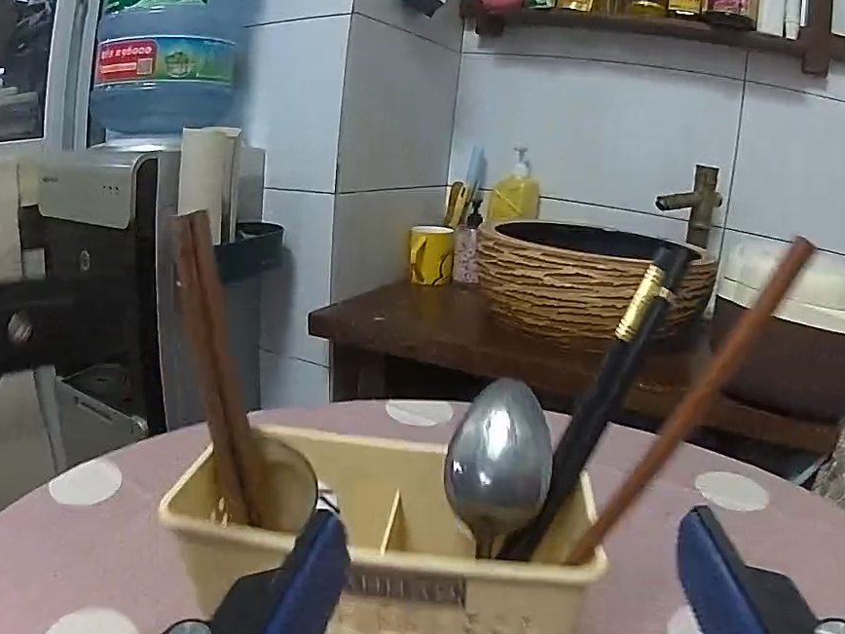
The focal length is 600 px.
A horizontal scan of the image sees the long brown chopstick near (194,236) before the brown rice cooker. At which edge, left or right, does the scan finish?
right
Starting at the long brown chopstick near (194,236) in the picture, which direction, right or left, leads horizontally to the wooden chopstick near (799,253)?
right
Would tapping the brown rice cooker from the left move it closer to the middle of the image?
no
